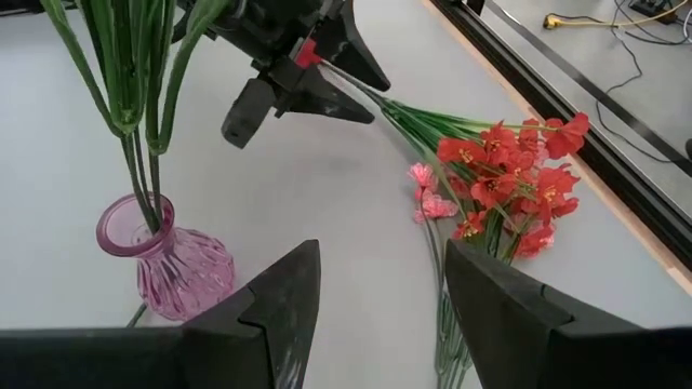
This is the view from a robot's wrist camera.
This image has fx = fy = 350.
In the eye-in-hand camera, how far vertically is the purple vase from the gripper's approach line? Reply in plain English.
Answer:
Target offset 0.063 metres down.
Looking at this frame, how far are the fingertips from the black frame rail at pixel (666, 220)? Reply in plain English.
Answer:
0.323 metres.
Along the gripper's pointing direction, would the purple vase lie beyond a 0.056 metres advance?
Answer:
Yes
Measure the sideways offset of the purple vase from the jaws. Reply in plain English.
Answer:
Roughly 0.111 metres left.
